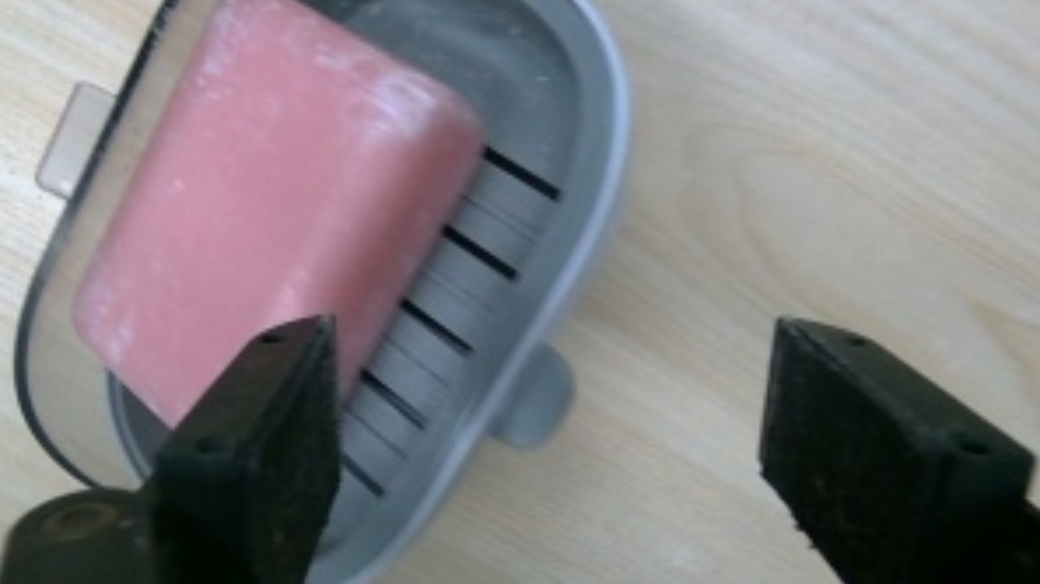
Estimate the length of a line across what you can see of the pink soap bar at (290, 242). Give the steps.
Physical span ≈ 6.3 cm
Opposite edges: (139, 164), (397, 298)
Span in the image = √((397 - 139)² + (298 - 164)²) = 291 px
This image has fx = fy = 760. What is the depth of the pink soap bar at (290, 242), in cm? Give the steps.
Depth = focal length × physical span / span in the image = 760 × 6.3 / 291 = 16.5 cm
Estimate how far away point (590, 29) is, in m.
0.16
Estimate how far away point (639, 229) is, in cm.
18.5
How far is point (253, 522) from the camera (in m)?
0.07
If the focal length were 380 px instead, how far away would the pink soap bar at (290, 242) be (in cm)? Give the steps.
Depth = focal length × physical span / span in the image = 380 × 6.3 / 291 = 8.2 cm
